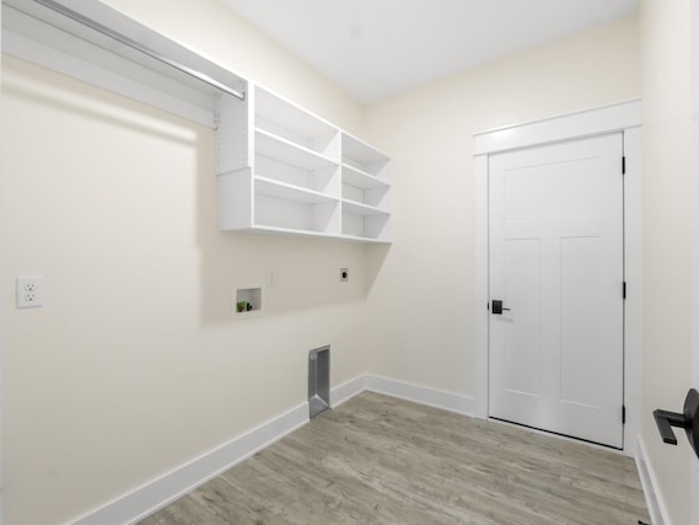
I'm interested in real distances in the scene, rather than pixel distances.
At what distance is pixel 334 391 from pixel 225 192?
1897 mm

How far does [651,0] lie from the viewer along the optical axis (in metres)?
1.67

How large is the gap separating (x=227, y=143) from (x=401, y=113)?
1777mm

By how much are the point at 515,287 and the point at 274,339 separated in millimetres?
1855

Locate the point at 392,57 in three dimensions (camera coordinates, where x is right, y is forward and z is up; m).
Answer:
(0.34, 2.60, 1.59)

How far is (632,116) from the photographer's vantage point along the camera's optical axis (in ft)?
6.92

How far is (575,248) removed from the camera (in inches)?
91.2

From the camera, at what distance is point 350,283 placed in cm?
321

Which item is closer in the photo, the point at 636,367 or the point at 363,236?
the point at 636,367

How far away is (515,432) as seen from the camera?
246cm

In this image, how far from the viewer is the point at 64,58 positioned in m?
1.48

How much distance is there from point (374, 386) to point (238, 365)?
60.9 inches

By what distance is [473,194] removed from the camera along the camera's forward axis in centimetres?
270

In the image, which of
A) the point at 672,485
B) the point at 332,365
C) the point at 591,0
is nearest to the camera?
the point at 672,485

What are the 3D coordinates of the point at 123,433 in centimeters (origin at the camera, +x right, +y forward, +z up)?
(-110, 167, -83)

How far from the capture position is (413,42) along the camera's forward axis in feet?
7.94

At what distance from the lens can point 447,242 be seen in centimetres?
284

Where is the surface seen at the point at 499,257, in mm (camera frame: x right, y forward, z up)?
(1177, 2608, 38)

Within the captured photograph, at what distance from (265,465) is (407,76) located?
3.12 meters

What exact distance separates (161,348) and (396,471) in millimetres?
1526

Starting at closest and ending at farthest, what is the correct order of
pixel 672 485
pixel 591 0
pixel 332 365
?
1. pixel 672 485
2. pixel 591 0
3. pixel 332 365

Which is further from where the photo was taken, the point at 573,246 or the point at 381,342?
the point at 381,342

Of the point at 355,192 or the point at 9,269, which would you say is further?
the point at 355,192
